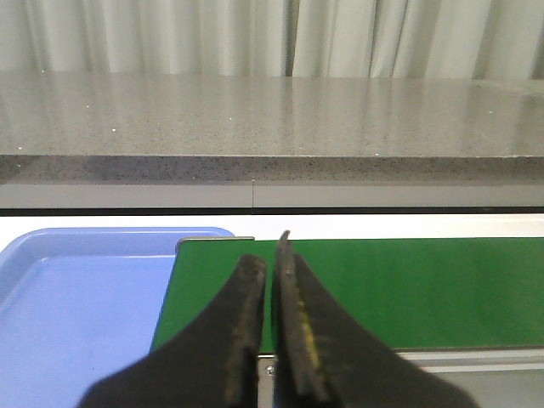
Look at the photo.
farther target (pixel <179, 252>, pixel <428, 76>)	Pixel <428, 76>
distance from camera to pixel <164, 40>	108.2cm
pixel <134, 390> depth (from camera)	5.7cm
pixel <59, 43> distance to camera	109.2cm
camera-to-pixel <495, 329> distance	31.9cm
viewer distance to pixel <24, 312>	42.0cm
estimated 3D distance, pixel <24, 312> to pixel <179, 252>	17.2cm
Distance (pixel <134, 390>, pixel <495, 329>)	33.2cm
